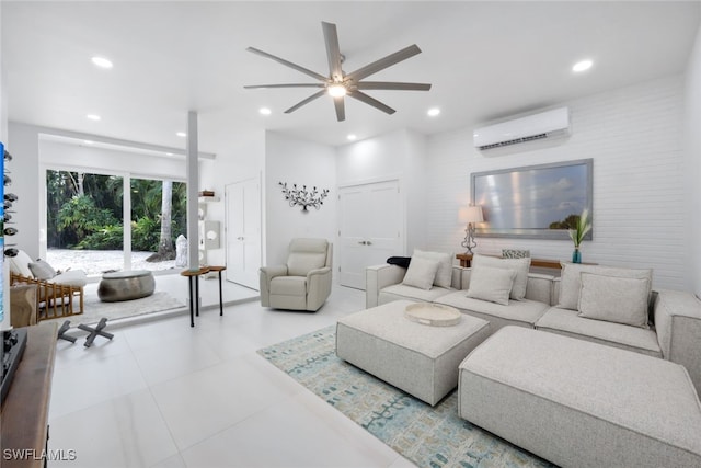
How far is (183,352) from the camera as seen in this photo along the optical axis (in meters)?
2.69

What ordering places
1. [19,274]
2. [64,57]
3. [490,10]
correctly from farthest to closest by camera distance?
[19,274]
[64,57]
[490,10]

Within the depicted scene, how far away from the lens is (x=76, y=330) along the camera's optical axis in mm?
3086

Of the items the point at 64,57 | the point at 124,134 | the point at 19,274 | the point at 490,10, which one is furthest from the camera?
the point at 124,134

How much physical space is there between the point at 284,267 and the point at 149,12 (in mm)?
3073

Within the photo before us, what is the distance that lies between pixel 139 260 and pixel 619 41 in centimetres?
814

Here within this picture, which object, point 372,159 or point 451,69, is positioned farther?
point 372,159

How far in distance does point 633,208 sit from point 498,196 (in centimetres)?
142

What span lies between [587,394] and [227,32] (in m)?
3.36

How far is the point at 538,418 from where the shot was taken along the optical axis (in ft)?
4.70

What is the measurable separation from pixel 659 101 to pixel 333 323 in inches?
170

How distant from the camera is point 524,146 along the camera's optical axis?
3982 millimetres

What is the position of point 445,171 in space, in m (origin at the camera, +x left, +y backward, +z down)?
(-1.57, -4.79, -1.04)

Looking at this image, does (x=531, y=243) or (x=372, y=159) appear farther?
(x=372, y=159)

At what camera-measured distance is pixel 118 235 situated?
5930 mm

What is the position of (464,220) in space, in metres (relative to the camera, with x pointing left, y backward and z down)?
(-1.66, -4.18, -0.19)

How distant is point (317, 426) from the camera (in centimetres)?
171

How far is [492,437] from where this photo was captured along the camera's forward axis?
1.62 metres

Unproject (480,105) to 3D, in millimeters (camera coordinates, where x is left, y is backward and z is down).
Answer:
(-1691, -3754, -1670)

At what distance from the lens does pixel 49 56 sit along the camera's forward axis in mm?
2652

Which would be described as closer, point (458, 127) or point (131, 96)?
point (131, 96)

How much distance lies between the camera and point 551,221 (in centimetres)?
373

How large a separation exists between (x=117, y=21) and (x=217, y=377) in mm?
2854
